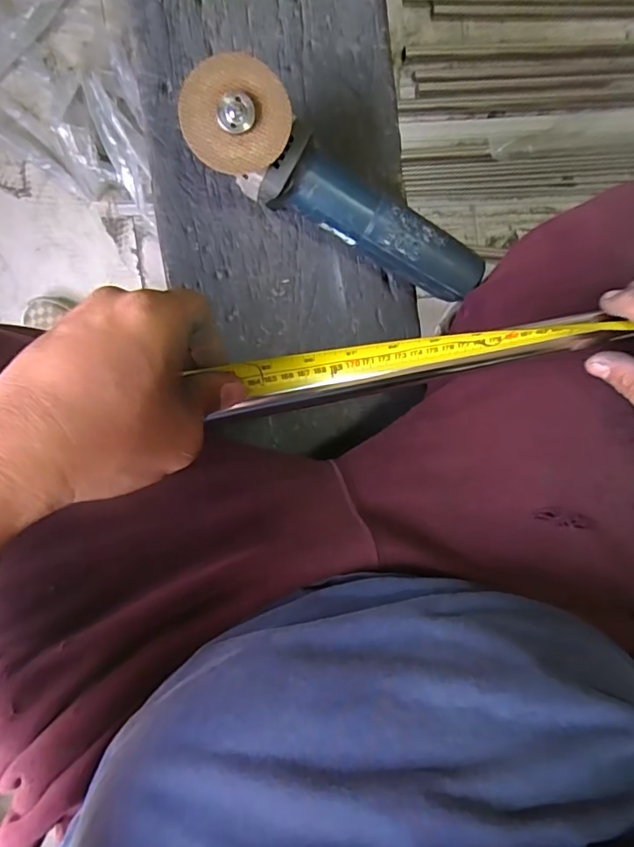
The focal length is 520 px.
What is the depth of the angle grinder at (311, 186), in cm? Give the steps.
Edges: (195, 66), (459, 301)
True span ~ 32.3 cm
Span in pixels = sqrt((459 - 195)**2 + (301 - 66)**2) = 353 px
Distance from the camera = focal length * true span / span in pixels = 520 * 32.3 / 353 = 47.6 cm
